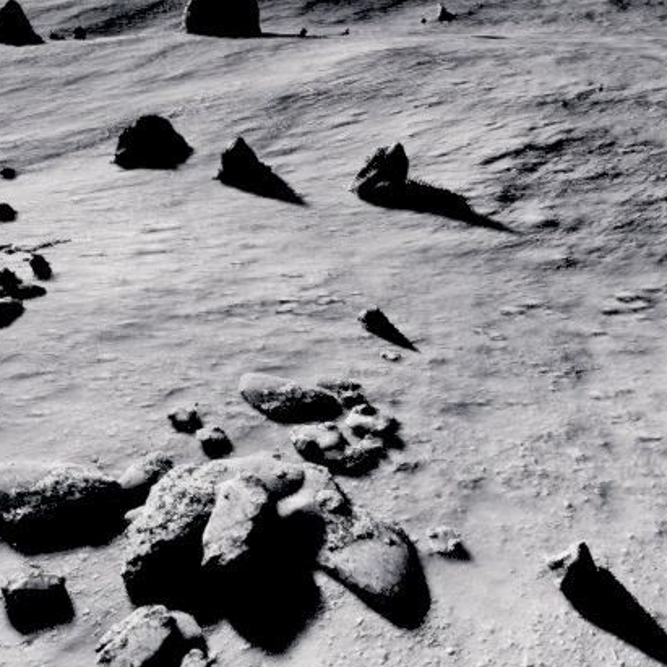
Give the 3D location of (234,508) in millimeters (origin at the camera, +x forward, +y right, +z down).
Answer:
(7099, -1403, 2483)

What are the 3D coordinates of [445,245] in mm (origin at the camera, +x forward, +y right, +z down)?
(20064, 4179, -3227)

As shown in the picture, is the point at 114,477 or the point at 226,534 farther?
the point at 114,477

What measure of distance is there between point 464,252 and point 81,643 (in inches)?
677

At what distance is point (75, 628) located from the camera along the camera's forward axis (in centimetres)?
574

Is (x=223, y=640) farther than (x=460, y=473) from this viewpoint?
No

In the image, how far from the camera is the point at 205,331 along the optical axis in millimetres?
13349

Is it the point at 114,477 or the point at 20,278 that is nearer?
the point at 114,477

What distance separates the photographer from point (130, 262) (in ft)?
59.6

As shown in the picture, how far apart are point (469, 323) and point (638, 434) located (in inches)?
212

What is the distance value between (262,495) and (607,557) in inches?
202

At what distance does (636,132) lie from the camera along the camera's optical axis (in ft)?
100

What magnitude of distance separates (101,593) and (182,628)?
1294mm

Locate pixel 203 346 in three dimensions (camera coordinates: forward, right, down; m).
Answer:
(12.59, -3.19, 0.35)

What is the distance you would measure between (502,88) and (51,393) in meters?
39.9

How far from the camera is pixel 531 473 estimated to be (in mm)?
9137

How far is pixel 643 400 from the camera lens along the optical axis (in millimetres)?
11613

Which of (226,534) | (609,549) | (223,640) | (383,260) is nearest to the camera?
(223,640)

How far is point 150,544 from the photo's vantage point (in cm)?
651

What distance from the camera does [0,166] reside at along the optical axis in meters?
40.0

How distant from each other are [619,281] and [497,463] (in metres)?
11.0

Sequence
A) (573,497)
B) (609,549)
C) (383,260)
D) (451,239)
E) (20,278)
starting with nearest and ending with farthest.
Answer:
1. (609,549)
2. (573,497)
3. (20,278)
4. (383,260)
5. (451,239)

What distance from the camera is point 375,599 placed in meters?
6.36
